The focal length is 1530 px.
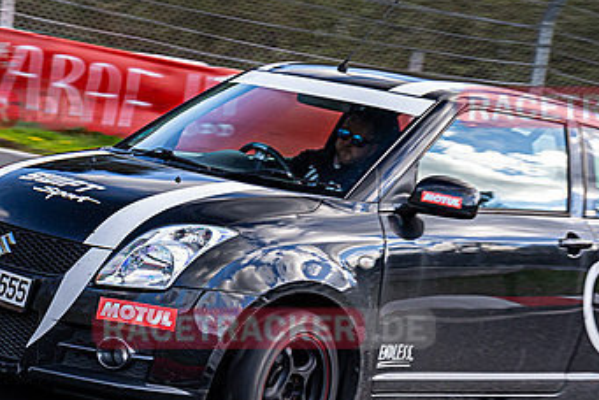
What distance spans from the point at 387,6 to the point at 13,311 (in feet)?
36.2

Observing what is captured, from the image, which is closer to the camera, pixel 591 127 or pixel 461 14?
pixel 591 127

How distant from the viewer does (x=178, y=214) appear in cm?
603

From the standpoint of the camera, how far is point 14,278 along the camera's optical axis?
603 cm

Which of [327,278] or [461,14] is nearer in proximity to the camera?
[327,278]

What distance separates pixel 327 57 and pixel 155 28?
6.29 ft

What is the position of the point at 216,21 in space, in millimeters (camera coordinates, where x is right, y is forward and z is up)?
(-908, 16711, 1961)

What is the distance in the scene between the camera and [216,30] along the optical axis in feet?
54.8

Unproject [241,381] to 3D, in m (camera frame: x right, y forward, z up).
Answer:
(-0.22, 5.90, -0.70)

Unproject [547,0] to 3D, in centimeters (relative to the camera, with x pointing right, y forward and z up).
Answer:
(259, 1594, 208)

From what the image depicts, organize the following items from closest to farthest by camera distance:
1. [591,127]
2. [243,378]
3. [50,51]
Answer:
1. [243,378]
2. [591,127]
3. [50,51]

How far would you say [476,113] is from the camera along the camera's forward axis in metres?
7.07

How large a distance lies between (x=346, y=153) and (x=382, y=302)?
29.4 inches

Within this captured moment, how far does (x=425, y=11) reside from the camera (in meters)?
16.4

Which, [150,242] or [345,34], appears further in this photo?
[345,34]

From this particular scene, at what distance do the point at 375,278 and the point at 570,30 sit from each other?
10101mm

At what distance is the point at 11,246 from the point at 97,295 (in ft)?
1.51

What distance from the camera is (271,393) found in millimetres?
6082

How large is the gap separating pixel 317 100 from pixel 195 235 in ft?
4.62

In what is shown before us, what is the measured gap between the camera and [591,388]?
7385 mm

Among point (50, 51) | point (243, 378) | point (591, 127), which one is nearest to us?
point (243, 378)

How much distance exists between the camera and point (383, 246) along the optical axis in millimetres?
6409

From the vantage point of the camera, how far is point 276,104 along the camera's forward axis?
23.8ft
